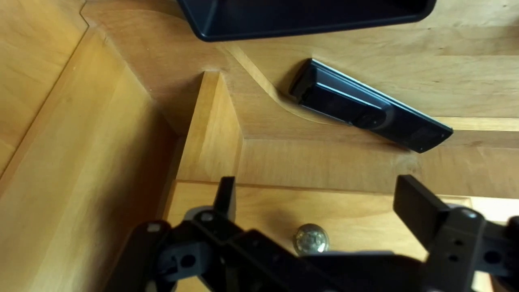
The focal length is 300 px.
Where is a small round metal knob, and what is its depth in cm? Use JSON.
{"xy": [310, 237], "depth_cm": 17.6}
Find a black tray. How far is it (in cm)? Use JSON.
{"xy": [224, 19], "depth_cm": 23.3}
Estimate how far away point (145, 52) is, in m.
0.29
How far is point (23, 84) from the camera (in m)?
0.21
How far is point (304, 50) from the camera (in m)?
0.29
